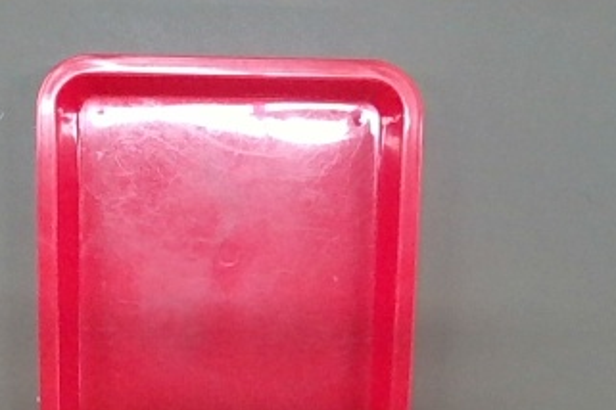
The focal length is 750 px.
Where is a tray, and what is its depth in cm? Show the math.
Position in the image: (227, 202)
Opposite edges: (40, 287), (412, 293)
Size in pixels = √((412 − 40)² + (293 − 287)²) = 372 px
Real size ≈ 26.3 cm
Distance = focal length × real size ÷ size in pixels = 750 × 26.3 ÷ 372 = 53.0 cm
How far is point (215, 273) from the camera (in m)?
0.548
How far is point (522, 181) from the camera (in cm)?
54.4
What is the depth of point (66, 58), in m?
0.530
